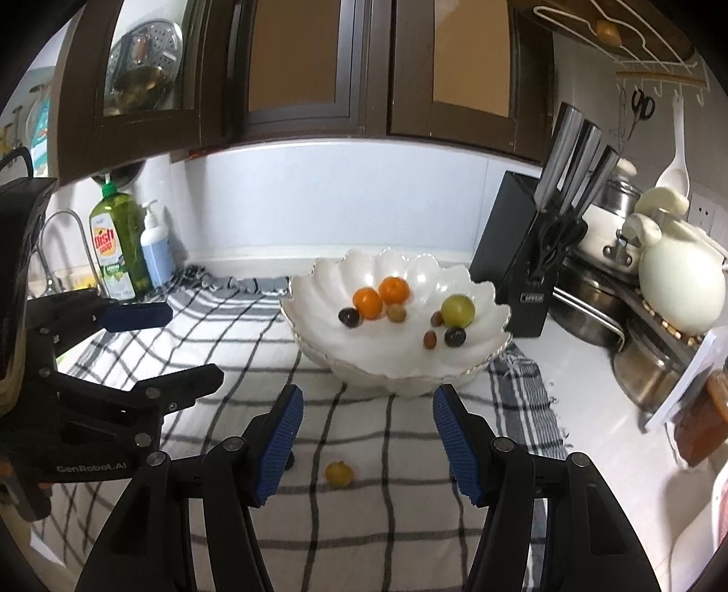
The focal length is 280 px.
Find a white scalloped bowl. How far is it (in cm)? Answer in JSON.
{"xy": [385, 354], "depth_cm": 34.3}
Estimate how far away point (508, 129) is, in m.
0.425
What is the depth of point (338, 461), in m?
0.213
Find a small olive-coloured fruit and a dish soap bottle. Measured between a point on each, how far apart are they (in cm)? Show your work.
Small olive-coloured fruit: pixel (458, 309), depth ~ 35.8 cm
Dish soap bottle: pixel (155, 241), depth ~ 39.7 cm
Gap across the image ~ 52.9 cm
Depth gap = 39.7 - 35.8 = 3.9 cm
Distance = sqrt(gap across the image**2 + depth gap**2) = sqrt(52.9**2 + 3.9**2) = 53.0 cm
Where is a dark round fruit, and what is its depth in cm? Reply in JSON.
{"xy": [456, 334], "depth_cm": 34.1}
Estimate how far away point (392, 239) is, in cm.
49.6
